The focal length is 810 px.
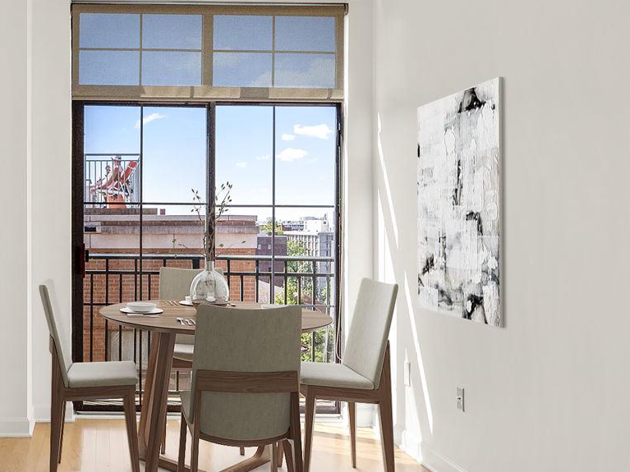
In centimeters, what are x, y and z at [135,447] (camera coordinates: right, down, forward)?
(-90, 105, 395)

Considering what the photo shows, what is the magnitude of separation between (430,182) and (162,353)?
1750mm

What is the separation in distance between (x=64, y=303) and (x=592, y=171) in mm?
3250

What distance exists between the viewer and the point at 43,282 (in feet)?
15.4

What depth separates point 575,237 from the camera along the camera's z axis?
3392 millimetres

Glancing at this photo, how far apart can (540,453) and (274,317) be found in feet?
4.12

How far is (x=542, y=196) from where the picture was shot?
3.61 metres

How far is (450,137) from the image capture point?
4377 millimetres

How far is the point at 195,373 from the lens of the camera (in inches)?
127

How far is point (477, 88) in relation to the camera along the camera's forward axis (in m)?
4.07

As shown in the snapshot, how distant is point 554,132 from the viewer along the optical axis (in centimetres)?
353

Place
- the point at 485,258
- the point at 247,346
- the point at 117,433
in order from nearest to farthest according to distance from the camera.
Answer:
the point at 247,346 → the point at 485,258 → the point at 117,433

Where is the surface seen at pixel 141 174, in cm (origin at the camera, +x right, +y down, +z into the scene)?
(-118, -41, 536)

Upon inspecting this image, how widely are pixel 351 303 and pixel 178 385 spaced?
1.27 meters

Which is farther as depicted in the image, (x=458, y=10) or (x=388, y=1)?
(x=388, y=1)

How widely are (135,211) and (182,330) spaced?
6.39ft

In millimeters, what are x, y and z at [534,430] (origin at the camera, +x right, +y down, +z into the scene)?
(846, 798, 3697)

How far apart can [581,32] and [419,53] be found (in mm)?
1584

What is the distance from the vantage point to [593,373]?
10.8 feet

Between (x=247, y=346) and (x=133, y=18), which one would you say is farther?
(x=133, y=18)

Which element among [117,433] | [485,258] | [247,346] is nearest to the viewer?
[247,346]

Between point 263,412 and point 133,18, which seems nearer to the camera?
point 263,412

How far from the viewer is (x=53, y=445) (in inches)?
149
